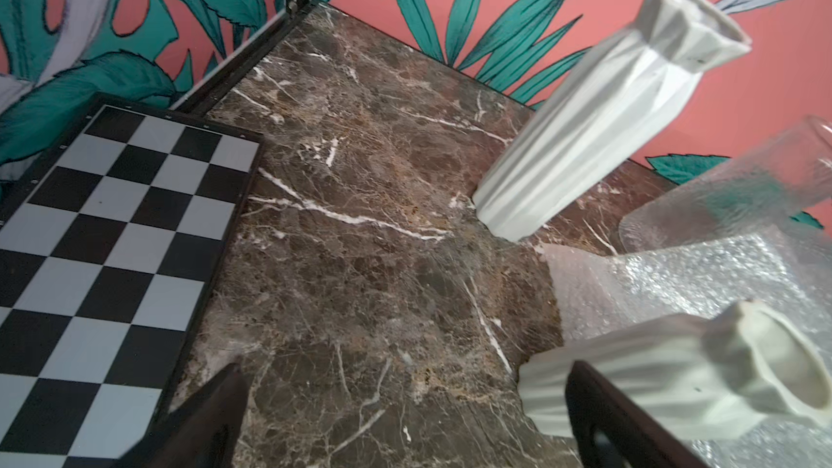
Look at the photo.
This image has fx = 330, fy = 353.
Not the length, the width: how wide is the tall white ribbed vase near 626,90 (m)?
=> Around 0.08m.
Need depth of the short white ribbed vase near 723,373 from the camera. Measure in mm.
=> Around 157mm.
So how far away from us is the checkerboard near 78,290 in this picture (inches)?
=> Around 8in.
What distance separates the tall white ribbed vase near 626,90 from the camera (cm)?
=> Around 22cm.
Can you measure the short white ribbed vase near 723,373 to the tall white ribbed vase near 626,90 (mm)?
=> Around 162mm.
